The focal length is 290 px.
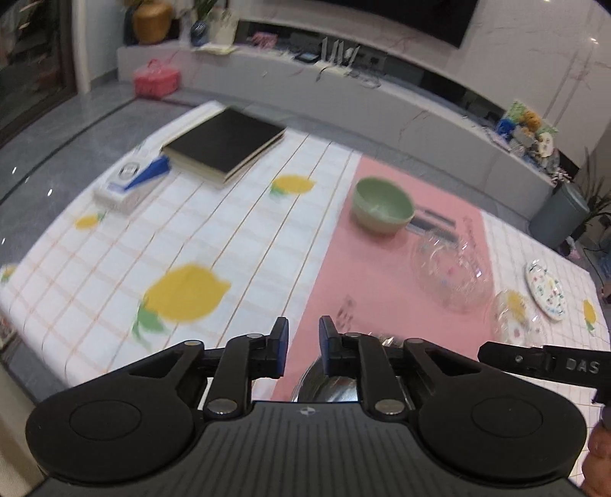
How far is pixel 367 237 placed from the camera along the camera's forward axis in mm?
408

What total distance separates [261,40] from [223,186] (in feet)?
5.22

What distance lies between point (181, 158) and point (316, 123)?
4.017ft

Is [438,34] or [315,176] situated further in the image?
[438,34]

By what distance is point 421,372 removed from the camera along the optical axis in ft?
0.25

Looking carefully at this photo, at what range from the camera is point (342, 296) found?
13.37 inches

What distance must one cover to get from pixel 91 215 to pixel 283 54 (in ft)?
4.91

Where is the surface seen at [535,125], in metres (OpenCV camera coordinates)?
(1.340, -0.757, 1.127)

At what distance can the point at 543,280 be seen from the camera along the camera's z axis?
443 millimetres

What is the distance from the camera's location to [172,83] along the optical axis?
1.43 meters

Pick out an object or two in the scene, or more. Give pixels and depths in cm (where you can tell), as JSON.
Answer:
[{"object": "shiny steel bowl", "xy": [336, 386]}, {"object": "pink runner", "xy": [382, 275], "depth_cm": 37.2}]

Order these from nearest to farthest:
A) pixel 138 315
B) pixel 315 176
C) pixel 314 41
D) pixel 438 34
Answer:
pixel 138 315, pixel 315 176, pixel 438 34, pixel 314 41

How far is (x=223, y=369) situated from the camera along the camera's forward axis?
7.7 centimetres

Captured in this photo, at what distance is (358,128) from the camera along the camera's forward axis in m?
1.43

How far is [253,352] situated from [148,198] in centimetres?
36.9

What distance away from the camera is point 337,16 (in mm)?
1174

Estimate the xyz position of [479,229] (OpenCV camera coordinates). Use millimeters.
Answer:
(345, -51, 493)

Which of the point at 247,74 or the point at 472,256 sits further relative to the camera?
the point at 247,74
